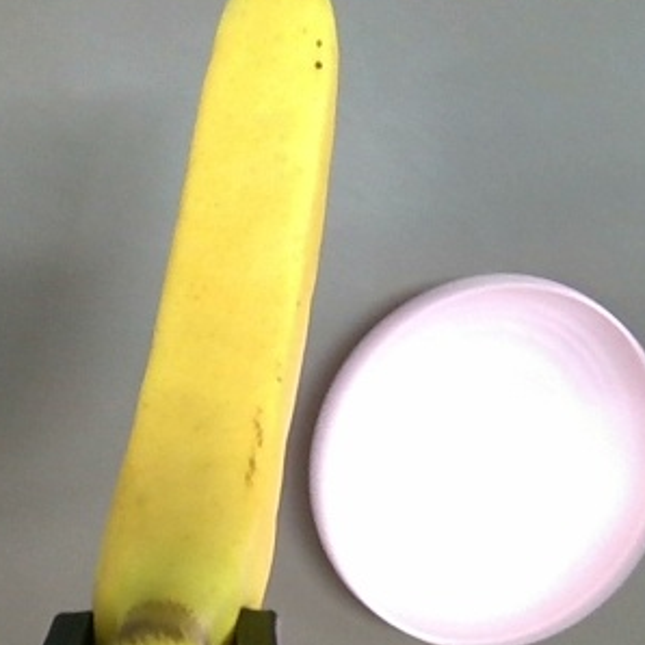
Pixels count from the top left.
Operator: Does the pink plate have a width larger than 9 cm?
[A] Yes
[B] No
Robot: [A]
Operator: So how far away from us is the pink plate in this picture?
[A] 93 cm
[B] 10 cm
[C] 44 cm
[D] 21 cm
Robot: [C]
